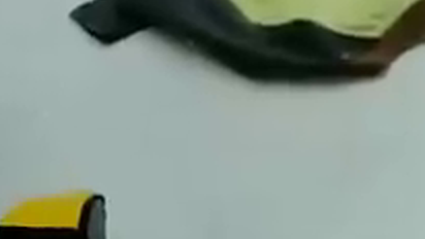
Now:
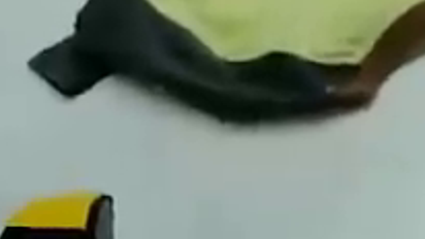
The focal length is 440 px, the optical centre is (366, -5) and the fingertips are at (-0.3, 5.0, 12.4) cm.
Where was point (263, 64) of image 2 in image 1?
[291, 31]
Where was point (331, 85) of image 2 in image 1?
[347, 52]
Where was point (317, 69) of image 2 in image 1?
[339, 38]
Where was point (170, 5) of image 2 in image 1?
out of view
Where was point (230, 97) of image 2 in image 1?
[252, 55]
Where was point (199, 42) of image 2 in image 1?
[233, 6]
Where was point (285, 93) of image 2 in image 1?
[306, 57]
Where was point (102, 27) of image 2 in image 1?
out of view
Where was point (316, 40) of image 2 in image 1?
[342, 13]
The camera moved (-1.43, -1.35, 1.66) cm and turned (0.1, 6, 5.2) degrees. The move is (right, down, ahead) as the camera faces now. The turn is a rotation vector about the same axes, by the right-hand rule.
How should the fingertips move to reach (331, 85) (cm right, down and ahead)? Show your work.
Same point in image 1: (347, 52)
Lens distortion: small
Without the rotation = (347, 52) rotated by (-0.1, -6, -5.2) degrees = (306, 57)
Disparity in y = 57 − 85 = -28 px
Pixels from centre = 57 − (-5) = 62 px
Depth = (focal length × move down − pixels from centre × move ahead) ÷ disparity = (440 × (-1.35) − 62 × 1.66) ÷ (-28) = (-594 − 102.92) ÷ (-28) = -696.92 ÷ (-28) = 24.9 cm
Right of the camera = (x − centre x) × depth ÷ focal length = (331 − 366) × 24.9 ÷ 440 = -2.0 cm
Down from the camera = (y − centre y) × depth ÷ focal length = (85 − (-5)) × 24.9 ÷ 440 = 5.1 cm
From the fingertips = (right, down, depth) − fingertips = (-2.0, 5.1, 24.9) − (-0.3, 5.0, 12.4) = (-1.7, 0.1, 12.5) cm
Between the fingers? no
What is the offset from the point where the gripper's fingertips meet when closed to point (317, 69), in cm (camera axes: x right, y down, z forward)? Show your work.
Same point in image 1: (339, 38)
Lens distortion: small
Without the rotation = (339, 38) rotated by (-0.1, -6, -5.2) degrees = (296, 44)
Disparity in y = 44 − 69 = -25 px
Pixels from centre = 44 − (-5) = 49 px
Depth = (focal length × move down − pixels from centre × move ahead) ÷ disparity = (440 × (-1.35) − 49 × 1.66) ÷ (-25) = (-594 − 81.34) ÷ (-25) = -675.34 ÷ (-25) = 27.0 cm
Right of the camera = (x − centre x) × depth ÷ focal length = (317 − 366) × 27.0 ÷ 440 = -3.0 cm
Down from the camera = (y − centre y) × depth ÷ focal length = (69 − (-5)) × 27.0 ÷ 440 = 4.5 cm
From the fingertips = (right, down, depth) − fingertips = (-3.0, 4.5, 27.0) − (-0.3, 5.0, 12.4) = (-2.7, -0.5, 14.6) cm
Between the fingers? no
